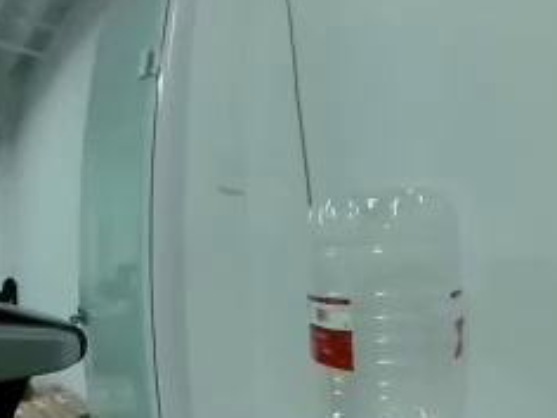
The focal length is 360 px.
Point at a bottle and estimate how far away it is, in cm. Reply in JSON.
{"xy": [385, 253], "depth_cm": 46.9}
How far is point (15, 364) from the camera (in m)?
0.17
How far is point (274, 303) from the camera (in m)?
0.94
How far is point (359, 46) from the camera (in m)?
0.81
